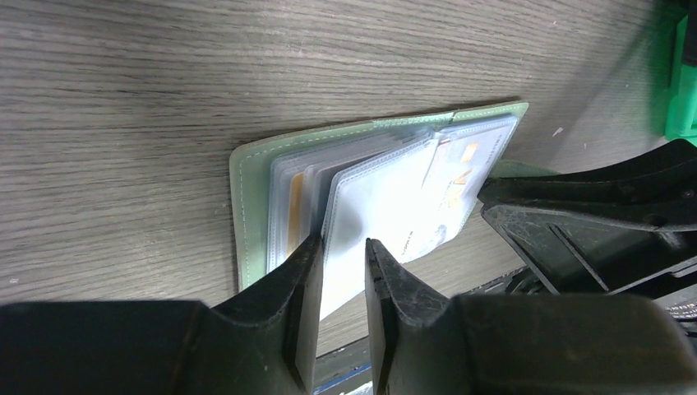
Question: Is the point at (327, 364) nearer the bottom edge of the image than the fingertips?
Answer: Yes.

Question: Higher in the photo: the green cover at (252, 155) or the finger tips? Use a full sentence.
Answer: In the photo, the green cover at (252, 155) appears higher than the finger tips.

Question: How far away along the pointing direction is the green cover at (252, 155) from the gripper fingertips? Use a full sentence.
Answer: The green cover at (252, 155) lies ahead of the gripper tips, along the gripper axis, by 0.3 in.

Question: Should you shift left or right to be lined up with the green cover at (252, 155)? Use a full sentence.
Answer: In the photo, the green cover at (252, 155) is found to the left of the gripper.

